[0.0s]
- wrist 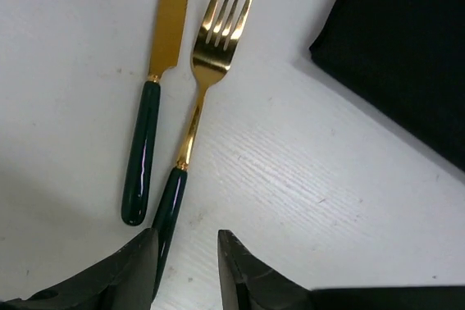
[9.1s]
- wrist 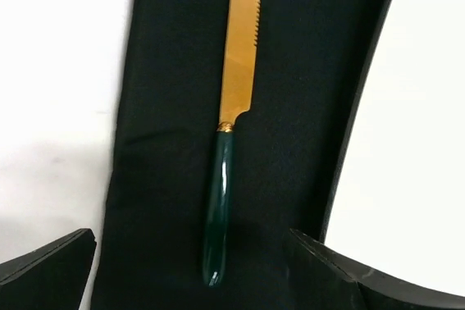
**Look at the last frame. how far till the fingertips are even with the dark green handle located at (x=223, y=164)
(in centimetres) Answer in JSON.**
{"estimate_cm": 3.9}

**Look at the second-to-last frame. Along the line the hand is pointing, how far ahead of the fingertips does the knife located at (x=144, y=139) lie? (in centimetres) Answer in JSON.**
{"estimate_cm": 5.7}

